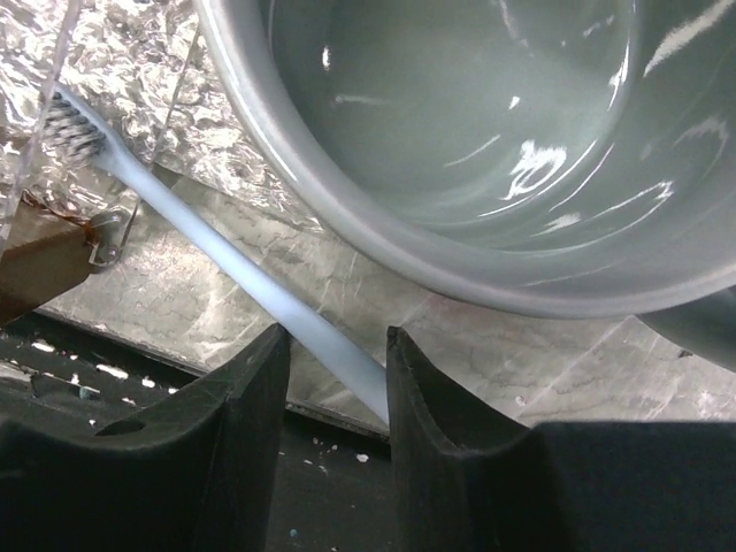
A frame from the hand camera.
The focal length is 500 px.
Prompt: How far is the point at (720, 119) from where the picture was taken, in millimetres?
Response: Approximately 89 mm

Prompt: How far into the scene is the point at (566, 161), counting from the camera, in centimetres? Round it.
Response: Approximately 14 cm

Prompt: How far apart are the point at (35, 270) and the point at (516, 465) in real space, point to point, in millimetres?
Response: Approximately 113 mm

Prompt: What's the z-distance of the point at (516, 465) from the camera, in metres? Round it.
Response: Approximately 0.04 m

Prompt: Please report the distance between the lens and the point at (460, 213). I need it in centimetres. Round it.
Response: Approximately 14 cm

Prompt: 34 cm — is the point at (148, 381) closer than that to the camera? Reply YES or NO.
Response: YES

